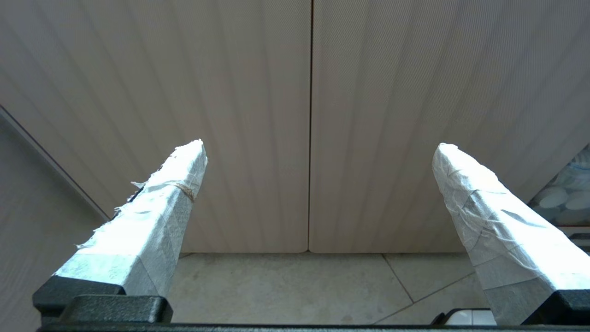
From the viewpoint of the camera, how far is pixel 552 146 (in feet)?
1.511

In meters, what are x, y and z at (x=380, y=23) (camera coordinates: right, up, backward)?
(0.092, 0.156, -0.319)

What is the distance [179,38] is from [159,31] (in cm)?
2.2

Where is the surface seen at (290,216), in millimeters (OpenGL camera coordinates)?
(-8, -95, -626)

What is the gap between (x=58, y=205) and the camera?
1.906ft

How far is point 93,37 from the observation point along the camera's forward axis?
34.0 cm

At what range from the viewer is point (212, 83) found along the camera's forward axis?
38.0cm

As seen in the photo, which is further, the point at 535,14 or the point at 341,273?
the point at 341,273

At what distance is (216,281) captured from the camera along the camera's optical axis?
0.773 meters

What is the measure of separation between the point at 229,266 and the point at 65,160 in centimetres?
45.1

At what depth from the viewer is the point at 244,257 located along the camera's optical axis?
81.5 cm

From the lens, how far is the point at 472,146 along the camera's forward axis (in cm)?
46.2

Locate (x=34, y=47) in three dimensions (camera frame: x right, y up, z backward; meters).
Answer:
(-0.303, 0.144, -0.352)

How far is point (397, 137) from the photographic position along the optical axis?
0.449m

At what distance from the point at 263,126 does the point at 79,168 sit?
34.6cm

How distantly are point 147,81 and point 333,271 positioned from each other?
61.9cm

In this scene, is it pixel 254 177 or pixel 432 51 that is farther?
pixel 254 177

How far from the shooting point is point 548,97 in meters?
0.391

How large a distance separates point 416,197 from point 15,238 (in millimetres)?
701

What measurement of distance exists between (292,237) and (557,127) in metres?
0.518

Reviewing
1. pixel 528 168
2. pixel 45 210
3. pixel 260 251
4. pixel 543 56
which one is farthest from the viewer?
pixel 260 251

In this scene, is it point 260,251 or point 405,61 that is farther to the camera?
point 260,251

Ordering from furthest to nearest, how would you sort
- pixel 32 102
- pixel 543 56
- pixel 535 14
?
pixel 32 102 > pixel 543 56 > pixel 535 14
